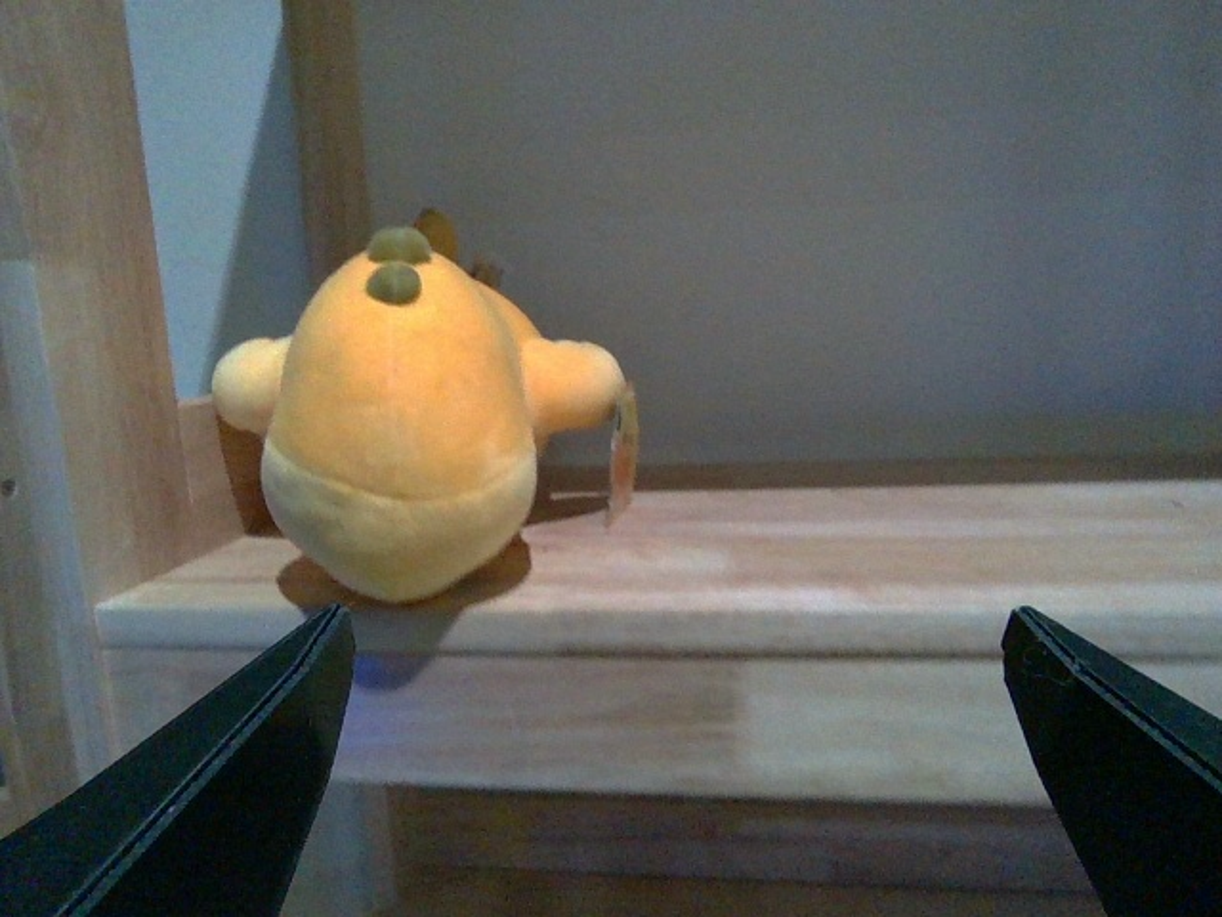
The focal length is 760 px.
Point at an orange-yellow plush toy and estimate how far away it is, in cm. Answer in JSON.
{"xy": [405, 426], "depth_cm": 24.1}
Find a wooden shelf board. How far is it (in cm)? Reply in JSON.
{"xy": [802, 554], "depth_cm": 31.5}
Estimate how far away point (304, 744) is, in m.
0.087
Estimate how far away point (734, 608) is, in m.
0.263
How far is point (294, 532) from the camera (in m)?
0.256
